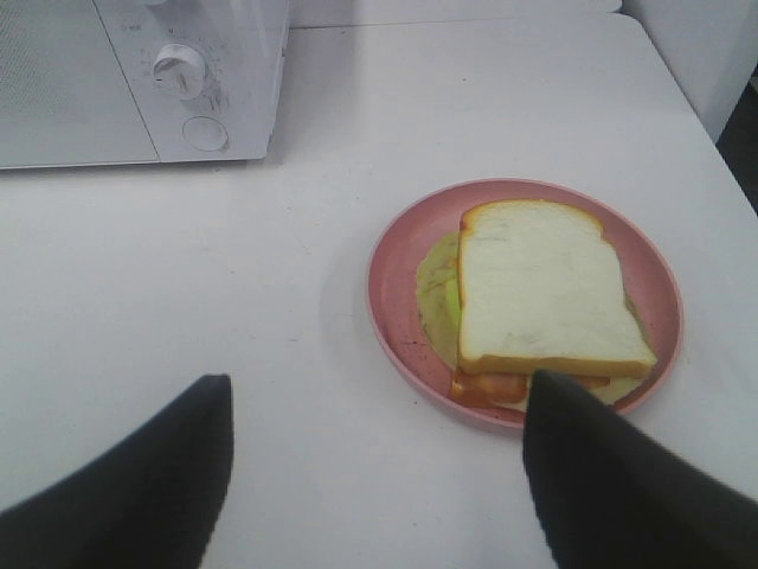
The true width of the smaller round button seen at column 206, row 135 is thirty-six millimetres.
